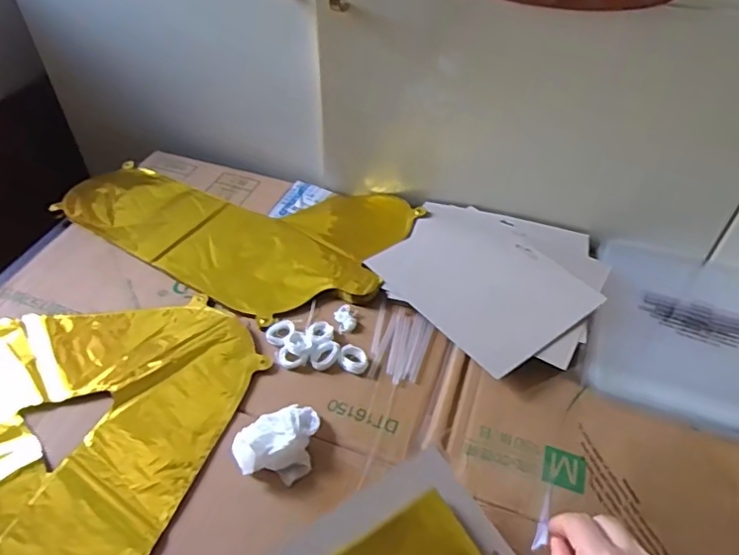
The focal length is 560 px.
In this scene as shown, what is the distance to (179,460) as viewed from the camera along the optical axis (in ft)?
1.496

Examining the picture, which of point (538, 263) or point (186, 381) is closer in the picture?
point (186, 381)

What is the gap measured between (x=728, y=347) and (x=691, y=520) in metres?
0.199

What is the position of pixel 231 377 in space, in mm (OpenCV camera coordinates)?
(-126, 91, 510)

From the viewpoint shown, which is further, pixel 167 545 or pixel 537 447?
pixel 537 447

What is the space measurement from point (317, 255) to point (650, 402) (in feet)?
1.178

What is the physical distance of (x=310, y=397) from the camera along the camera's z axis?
0.497 meters

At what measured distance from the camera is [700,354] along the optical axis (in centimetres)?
54.0

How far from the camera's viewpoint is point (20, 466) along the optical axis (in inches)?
17.56

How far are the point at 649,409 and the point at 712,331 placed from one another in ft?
0.421

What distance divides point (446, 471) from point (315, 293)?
8.85 inches

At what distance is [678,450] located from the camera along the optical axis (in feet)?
1.553

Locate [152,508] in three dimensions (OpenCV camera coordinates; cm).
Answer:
(-16.7, 17.8, 42.8)

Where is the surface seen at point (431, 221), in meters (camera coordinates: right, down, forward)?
(0.073, -0.066, 0.655)

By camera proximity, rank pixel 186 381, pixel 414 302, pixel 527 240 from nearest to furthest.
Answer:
pixel 186 381 < pixel 414 302 < pixel 527 240

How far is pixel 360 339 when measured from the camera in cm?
54.6

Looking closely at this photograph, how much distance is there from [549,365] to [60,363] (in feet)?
1.478

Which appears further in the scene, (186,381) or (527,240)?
(527,240)

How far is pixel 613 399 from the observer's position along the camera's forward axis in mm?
502

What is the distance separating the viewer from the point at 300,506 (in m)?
0.429

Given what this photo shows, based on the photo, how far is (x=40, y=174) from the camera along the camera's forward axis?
3.531 feet

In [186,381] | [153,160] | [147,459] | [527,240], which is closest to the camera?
[147,459]

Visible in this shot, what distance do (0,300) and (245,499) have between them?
35.9 centimetres
